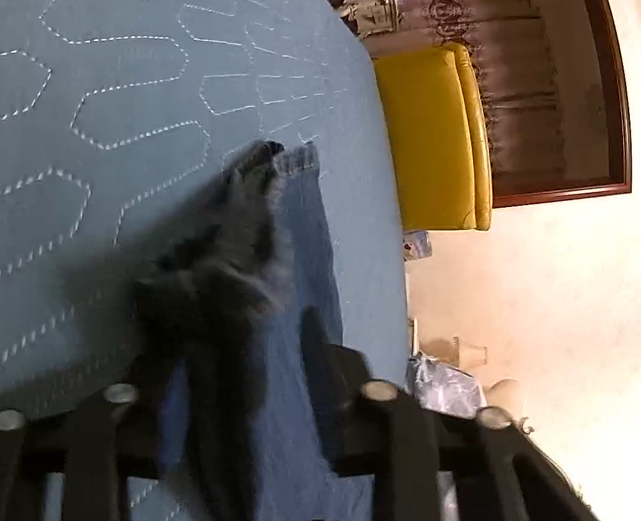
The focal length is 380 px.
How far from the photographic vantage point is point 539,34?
2.715 m

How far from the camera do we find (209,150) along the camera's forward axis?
0.165m

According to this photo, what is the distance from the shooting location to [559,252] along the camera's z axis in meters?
2.361

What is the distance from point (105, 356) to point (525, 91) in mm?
3903

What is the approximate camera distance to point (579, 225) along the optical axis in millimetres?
2261

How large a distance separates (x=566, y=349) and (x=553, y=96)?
7.364 feet

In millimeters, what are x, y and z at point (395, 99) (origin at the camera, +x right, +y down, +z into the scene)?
(347, -680, 1547)

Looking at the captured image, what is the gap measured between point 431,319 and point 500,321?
54.2 centimetres

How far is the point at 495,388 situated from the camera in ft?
7.773

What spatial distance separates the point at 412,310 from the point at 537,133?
2132mm

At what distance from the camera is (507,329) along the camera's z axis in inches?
103.21

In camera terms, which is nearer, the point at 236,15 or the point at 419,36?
the point at 236,15

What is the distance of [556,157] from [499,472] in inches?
155.74

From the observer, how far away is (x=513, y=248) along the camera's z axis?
243.4 centimetres

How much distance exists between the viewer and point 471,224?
1708 mm

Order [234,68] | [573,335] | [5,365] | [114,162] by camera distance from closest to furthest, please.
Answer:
[5,365] < [114,162] < [234,68] < [573,335]

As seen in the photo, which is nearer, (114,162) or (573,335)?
(114,162)

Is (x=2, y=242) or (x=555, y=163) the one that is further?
(x=555, y=163)

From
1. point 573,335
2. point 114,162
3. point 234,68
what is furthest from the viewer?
point 573,335

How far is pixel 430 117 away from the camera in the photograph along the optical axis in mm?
1527

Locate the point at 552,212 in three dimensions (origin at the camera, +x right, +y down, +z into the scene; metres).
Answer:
(1.610, -0.286, 2.284)

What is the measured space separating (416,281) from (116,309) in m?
2.663

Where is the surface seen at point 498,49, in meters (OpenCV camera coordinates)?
(1.778, -1.892, 2.955)
